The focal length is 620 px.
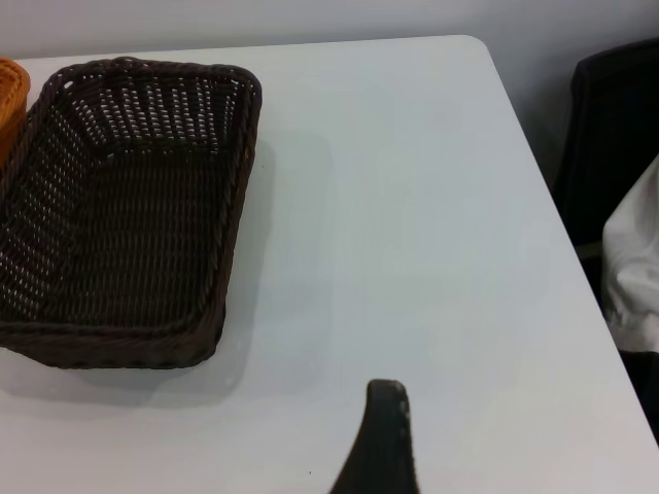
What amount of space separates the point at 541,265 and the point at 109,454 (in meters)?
0.395

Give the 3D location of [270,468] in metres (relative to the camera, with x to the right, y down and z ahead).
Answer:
(-0.040, 0.160, 0.464)

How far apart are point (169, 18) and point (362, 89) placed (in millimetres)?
248

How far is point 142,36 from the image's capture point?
2.502 ft

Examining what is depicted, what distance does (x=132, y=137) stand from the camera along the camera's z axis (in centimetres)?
65.8

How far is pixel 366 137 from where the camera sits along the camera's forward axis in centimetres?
66.2

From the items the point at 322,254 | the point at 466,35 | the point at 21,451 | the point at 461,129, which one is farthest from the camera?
the point at 466,35

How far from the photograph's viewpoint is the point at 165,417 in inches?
19.12

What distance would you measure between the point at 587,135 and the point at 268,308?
1.918 feet

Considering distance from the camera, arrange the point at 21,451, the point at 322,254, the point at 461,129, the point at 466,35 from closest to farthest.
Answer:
the point at 21,451
the point at 322,254
the point at 461,129
the point at 466,35

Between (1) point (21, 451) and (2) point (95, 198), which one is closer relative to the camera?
(1) point (21, 451)

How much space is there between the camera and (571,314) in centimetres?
54.0

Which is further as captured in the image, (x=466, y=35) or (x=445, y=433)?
(x=466, y=35)

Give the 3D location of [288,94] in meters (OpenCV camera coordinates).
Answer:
(-0.039, -0.177, 0.700)

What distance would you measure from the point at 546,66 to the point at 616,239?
255 mm

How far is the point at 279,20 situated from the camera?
760 mm

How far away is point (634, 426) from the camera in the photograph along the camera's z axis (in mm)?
483

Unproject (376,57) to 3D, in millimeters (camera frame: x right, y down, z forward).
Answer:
(61, -230, 739)

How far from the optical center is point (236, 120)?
61.2cm

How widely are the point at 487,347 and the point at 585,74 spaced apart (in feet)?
1.561

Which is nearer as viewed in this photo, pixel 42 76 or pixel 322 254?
pixel 322 254

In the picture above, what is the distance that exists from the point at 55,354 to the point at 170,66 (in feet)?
0.960

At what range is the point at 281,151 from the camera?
2.130 ft
